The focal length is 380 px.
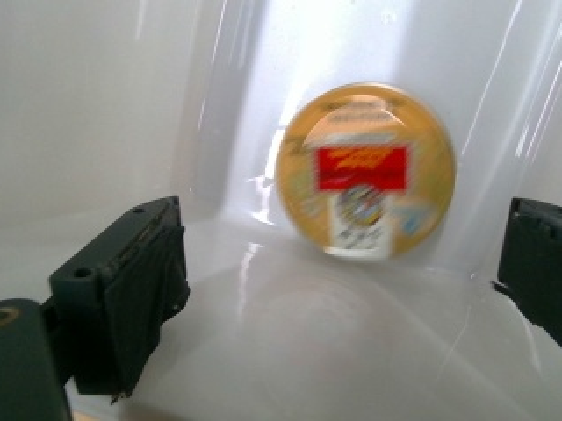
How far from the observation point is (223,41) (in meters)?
0.18

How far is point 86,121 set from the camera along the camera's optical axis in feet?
0.66

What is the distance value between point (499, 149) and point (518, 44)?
44 millimetres

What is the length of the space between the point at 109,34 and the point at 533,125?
0.20 meters

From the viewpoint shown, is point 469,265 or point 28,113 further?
point 28,113

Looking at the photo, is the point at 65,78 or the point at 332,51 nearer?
the point at 332,51

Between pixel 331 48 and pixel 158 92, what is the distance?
87 millimetres

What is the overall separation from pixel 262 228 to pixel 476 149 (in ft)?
0.35

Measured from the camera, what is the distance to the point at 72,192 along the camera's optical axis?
21.2cm

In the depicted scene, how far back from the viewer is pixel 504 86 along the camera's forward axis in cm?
15.7

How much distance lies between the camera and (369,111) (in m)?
0.15

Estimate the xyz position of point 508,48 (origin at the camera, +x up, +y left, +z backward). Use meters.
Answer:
(0.069, -0.096, -0.155)

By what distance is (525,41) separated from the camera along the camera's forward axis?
153 mm

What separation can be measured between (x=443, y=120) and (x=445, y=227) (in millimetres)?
49

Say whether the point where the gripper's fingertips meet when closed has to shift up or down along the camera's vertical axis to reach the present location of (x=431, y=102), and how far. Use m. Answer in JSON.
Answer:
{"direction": "up", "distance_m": 0.050}

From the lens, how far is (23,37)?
0.19m

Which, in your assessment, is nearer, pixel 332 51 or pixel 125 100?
pixel 332 51

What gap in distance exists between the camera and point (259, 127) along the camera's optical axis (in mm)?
184

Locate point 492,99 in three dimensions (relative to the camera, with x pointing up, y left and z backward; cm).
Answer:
(4.8, -9.2, -15.9)

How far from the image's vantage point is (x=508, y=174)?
0.16m

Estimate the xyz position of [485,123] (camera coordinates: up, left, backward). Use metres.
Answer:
(0.038, -0.090, -0.161)

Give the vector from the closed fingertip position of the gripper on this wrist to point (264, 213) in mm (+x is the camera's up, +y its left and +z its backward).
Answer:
(1, 25, -80)

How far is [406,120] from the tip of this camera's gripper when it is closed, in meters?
0.07

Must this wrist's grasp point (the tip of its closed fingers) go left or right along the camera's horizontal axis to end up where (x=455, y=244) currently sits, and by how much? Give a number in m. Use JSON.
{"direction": "right", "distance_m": 0.064}

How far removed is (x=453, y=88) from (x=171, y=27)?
0.13 meters
